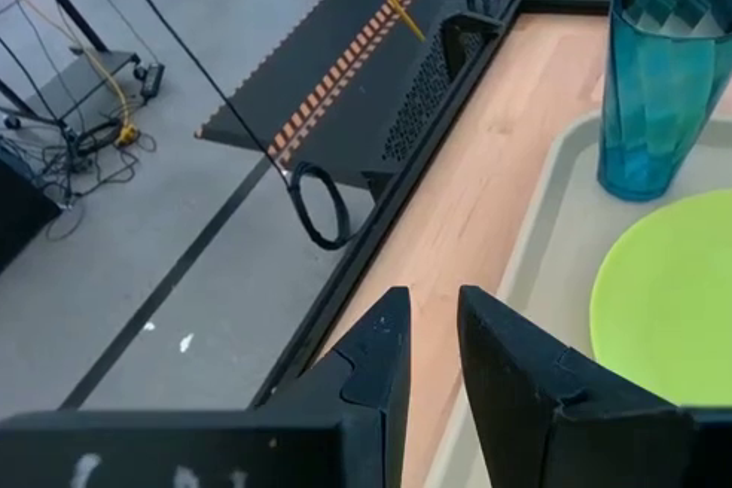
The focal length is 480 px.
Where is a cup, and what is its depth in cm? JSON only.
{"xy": [674, 54], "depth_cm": 28.9}
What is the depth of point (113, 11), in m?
3.13
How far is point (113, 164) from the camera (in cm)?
219.4
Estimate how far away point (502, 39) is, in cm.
58.4
